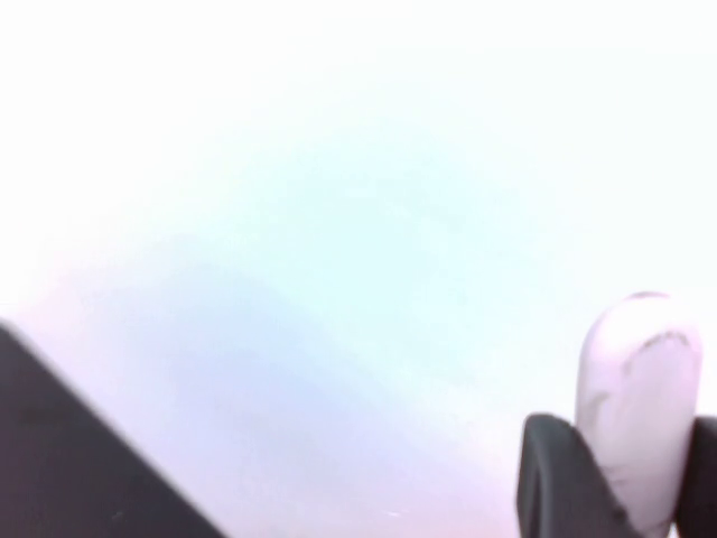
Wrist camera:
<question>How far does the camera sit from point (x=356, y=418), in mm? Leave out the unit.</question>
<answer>403</answer>
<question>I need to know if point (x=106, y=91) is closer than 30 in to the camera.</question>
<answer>Yep</answer>
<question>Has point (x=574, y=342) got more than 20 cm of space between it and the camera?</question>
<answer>Yep</answer>
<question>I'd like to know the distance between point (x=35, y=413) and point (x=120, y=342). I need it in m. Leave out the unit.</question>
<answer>0.080</answer>
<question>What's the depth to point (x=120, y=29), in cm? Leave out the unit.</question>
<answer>44.6</answer>
